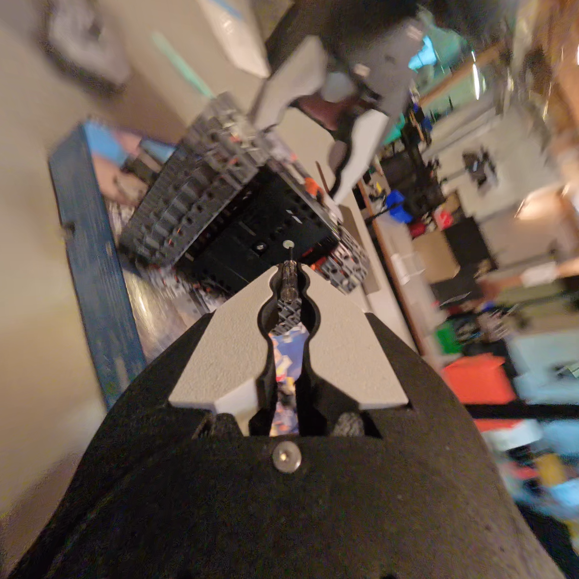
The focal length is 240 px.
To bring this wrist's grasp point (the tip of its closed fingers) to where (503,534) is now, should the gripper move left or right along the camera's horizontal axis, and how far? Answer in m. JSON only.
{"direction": "right", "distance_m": 0.037}

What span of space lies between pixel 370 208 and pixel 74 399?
190.5 cm

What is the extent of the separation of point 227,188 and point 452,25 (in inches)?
6.01

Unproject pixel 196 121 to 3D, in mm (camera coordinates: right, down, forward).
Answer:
(-48, -86, 124)

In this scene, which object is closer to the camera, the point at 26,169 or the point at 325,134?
the point at 26,169

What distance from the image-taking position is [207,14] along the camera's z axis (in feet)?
2.373

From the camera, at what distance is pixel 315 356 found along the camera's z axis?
7.6cm

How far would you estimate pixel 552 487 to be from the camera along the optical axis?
10.640ft

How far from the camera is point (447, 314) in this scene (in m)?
3.436

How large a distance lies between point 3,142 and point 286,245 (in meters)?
0.252

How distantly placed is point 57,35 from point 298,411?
17.01 inches

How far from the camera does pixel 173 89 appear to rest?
1.161 feet

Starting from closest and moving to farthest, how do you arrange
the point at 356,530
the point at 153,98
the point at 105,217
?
the point at 356,530 → the point at 105,217 → the point at 153,98

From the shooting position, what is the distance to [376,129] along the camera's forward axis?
0.215 meters

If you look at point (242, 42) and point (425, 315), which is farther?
point (425, 315)

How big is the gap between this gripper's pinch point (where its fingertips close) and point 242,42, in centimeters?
108.6

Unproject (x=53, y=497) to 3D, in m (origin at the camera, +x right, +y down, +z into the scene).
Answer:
(-0.158, 0.139, 0.163)

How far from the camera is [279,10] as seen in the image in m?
3.001

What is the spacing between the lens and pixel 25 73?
22.7 cm

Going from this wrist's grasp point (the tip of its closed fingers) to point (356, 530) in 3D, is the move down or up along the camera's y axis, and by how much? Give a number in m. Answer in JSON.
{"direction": "down", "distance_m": 0.055}

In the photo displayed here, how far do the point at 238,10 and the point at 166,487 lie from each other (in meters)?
1.346

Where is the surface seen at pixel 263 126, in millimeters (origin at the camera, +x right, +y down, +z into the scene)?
(-20, -128, 190)

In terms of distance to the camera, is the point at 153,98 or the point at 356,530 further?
the point at 153,98

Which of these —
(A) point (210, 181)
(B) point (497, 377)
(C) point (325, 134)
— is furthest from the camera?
(B) point (497, 377)

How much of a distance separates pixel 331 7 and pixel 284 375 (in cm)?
29.8

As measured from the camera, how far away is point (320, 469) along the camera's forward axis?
48mm

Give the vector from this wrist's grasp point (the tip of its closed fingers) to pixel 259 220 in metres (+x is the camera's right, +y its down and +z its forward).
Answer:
(-0.021, -0.033, 0.015)
